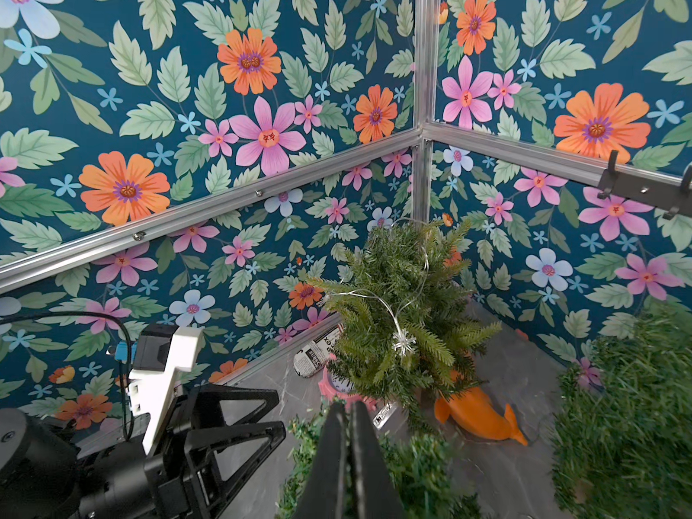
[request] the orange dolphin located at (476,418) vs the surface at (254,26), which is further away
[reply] The orange dolphin located at (476,418)
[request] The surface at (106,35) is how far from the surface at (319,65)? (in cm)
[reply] Roughly 32.1 centimetres
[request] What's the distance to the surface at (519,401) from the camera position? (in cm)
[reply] Roughly 59.8 centimetres
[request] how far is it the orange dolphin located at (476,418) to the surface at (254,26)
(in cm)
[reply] Roughly 72.7 centimetres
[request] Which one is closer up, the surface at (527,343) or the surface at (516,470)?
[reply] The surface at (516,470)
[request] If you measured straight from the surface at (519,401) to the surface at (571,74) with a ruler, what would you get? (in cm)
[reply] Roughly 54.9 centimetres
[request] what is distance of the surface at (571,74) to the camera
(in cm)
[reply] Roughly 44.1 centimetres
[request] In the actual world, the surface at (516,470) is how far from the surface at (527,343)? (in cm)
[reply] Roughly 27.3 centimetres
